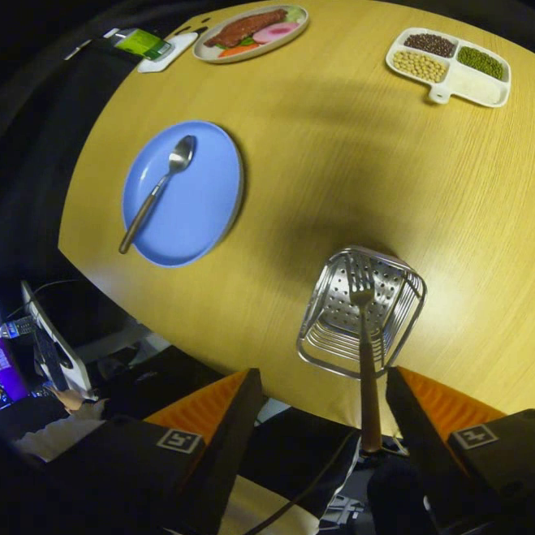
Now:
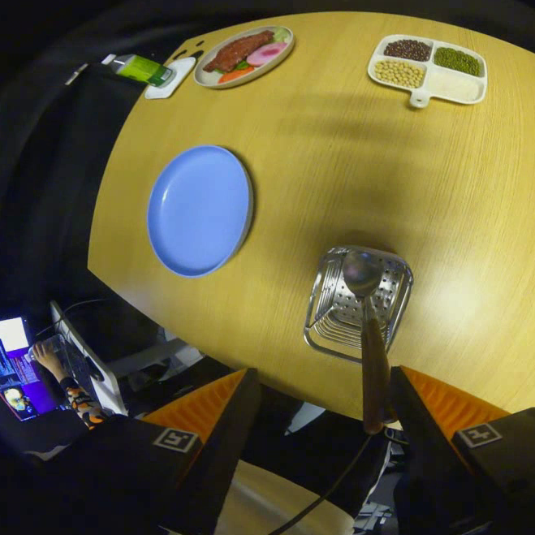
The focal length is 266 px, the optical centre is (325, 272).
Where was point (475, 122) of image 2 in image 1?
[493, 126]
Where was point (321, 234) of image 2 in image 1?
[314, 228]
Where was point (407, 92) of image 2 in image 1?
[426, 86]
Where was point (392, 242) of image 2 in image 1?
[393, 244]
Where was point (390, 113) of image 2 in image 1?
[404, 105]
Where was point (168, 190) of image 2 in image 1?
[149, 167]
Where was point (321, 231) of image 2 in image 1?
[316, 226]
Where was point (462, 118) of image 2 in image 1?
[480, 120]
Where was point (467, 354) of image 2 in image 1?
[457, 363]
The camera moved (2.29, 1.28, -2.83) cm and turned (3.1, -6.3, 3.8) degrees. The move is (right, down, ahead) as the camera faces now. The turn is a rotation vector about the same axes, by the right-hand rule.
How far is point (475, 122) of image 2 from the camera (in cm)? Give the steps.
In image 1: (493, 126)
Lens distortion: too large to triangulate
Depth ≈ 23.7 cm
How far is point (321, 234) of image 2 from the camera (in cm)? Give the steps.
In image 1: (314, 228)
Lens distortion: too large to triangulate
Depth ≈ 31.0 cm
